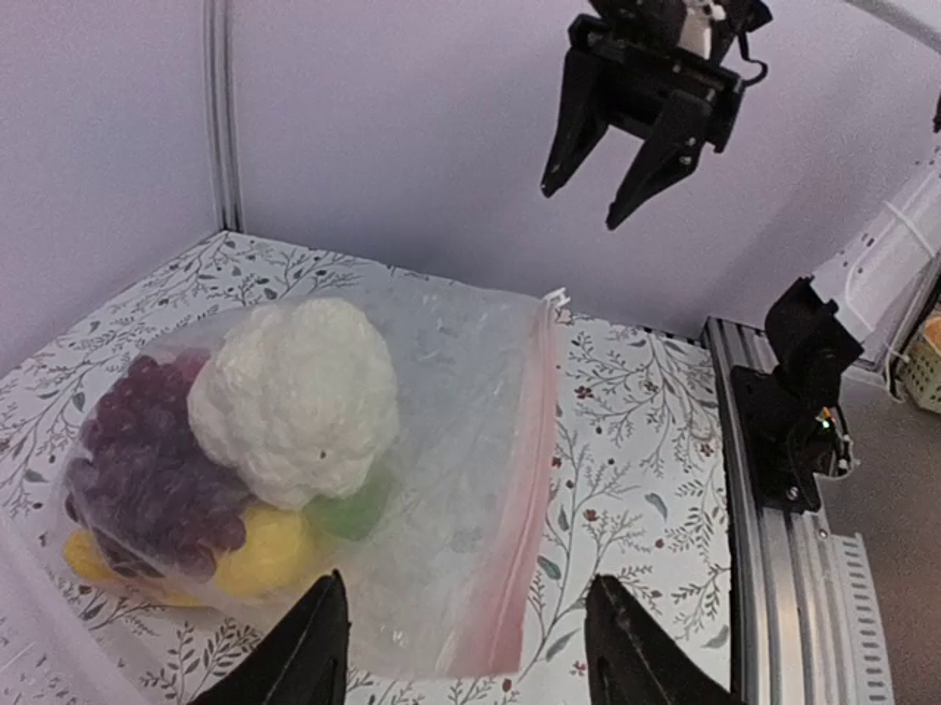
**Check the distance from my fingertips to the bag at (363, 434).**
14.6 cm

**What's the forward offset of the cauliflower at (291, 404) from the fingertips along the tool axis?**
11.6 cm

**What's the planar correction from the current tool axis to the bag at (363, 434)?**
Left by 4.9 cm, then down by 5.0 cm

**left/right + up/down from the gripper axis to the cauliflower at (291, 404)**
Left by 7.7 cm, then down by 2.6 cm

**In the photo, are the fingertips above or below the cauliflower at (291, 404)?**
Below

